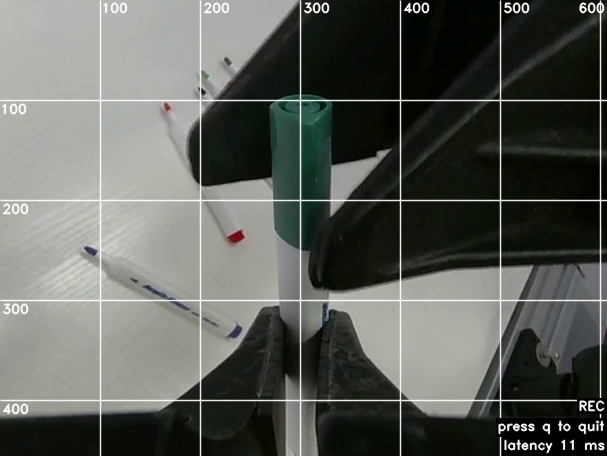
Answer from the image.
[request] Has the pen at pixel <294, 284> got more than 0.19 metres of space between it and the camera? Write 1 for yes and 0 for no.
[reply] 0
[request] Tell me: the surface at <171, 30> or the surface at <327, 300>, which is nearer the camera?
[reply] The surface at <327, 300>
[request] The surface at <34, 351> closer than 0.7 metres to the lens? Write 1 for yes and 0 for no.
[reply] 1
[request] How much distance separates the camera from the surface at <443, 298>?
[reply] 0.505 metres
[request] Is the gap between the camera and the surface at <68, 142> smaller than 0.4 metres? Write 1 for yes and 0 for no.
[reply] 1
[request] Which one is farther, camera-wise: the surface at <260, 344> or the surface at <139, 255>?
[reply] The surface at <139, 255>
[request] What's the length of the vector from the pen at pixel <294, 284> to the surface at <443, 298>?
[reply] 0.420 metres
